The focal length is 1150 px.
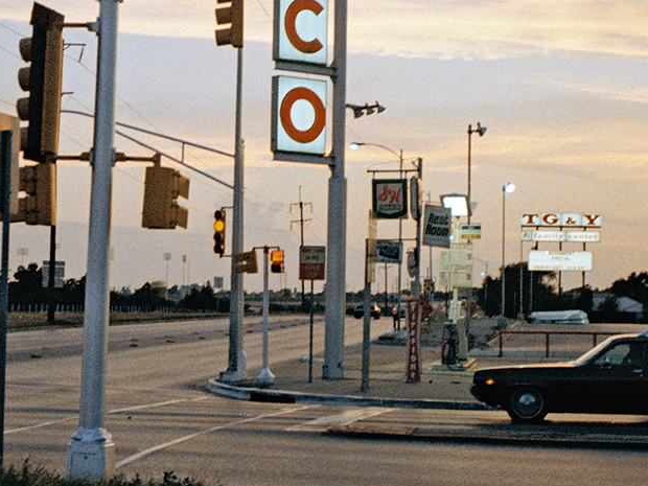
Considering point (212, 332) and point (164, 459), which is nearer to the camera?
point (164, 459)

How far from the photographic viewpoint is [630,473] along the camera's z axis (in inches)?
581

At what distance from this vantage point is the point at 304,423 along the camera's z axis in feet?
67.6

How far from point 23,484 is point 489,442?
33.1 ft

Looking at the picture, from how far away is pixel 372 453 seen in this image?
649 inches

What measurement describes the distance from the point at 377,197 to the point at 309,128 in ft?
18.4

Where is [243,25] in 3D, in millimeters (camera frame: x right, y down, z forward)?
(-995, -2645, 14056)

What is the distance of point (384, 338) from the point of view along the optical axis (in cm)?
7139

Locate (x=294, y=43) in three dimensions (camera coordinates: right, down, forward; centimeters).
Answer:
(-85, -554, 3219)

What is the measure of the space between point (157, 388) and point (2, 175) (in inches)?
753

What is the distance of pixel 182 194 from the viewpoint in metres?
13.0

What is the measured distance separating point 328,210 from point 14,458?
2082 cm

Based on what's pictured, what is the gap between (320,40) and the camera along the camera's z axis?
32.6m

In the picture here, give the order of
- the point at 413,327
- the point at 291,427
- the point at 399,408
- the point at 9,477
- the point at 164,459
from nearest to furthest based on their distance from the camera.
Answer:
the point at 9,477
the point at 164,459
the point at 291,427
the point at 399,408
the point at 413,327

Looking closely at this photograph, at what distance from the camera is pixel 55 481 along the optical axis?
33.3ft

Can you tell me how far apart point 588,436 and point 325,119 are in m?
15.9

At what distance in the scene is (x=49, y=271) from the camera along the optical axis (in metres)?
75.0

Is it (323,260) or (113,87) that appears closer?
(113,87)

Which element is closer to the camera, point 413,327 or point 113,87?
point 113,87

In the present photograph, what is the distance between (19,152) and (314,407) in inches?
568

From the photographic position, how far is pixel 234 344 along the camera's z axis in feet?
102

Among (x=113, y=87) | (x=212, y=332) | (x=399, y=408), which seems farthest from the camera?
(x=212, y=332)

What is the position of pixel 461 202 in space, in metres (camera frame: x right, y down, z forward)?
(8.67, -2.58, 74.74)
